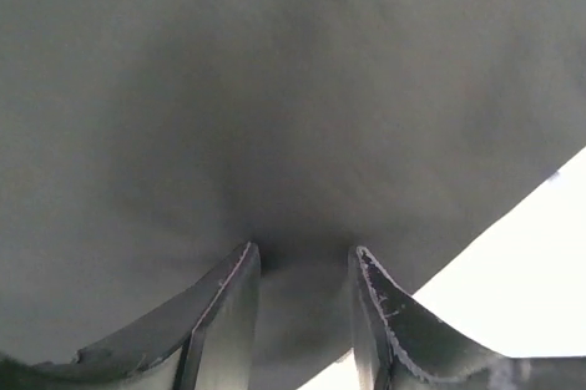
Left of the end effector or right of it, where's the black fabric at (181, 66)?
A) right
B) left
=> B
